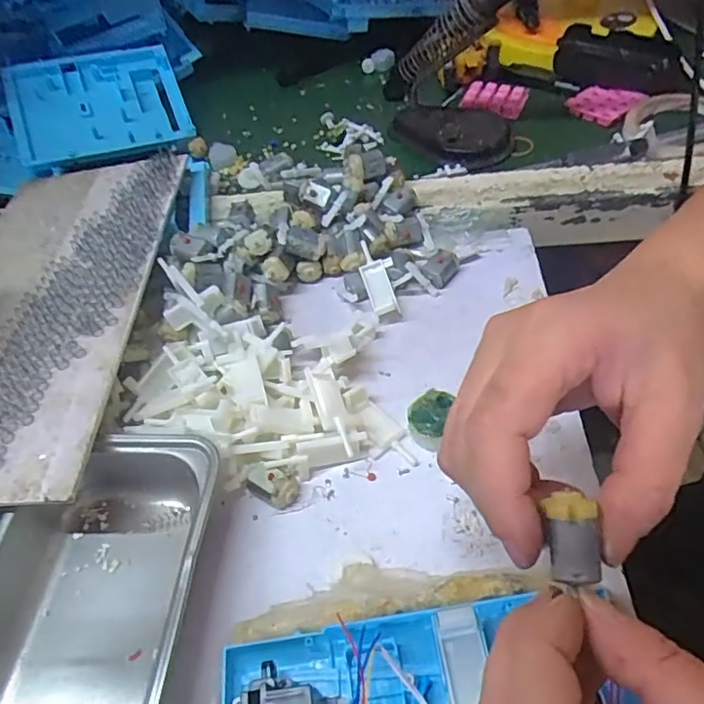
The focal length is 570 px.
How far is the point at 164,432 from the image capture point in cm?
31.5

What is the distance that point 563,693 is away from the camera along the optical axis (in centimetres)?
13.6

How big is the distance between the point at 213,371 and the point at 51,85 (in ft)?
1.299

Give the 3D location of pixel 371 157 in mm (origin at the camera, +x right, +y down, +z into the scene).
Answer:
(16, -149, 442)

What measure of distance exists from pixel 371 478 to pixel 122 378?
166 mm

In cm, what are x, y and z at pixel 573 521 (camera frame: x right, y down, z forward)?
(6.8, 5.2, 17.2)

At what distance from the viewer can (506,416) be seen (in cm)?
17.2

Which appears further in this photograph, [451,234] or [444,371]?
[451,234]

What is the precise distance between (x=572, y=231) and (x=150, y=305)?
1.100 feet

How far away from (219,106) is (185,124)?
54 mm

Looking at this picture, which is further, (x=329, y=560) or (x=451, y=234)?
(x=451, y=234)

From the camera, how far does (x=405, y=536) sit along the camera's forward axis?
0.301m

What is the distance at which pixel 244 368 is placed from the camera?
13.51 inches

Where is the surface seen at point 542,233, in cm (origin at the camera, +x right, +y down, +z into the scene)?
(15.5, -9.6, 46.4)

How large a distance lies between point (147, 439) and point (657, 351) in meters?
0.251

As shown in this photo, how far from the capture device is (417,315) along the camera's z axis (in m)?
0.401

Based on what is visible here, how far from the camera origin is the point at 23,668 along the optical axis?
0.273m

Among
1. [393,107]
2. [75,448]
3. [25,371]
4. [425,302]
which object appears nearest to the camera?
[75,448]

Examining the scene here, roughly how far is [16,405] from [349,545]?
202mm

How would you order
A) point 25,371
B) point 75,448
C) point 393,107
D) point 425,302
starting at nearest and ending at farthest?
point 75,448
point 25,371
point 425,302
point 393,107

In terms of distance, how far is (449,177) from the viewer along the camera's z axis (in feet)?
1.563

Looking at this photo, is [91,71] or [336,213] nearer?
[336,213]

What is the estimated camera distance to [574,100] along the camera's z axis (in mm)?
541
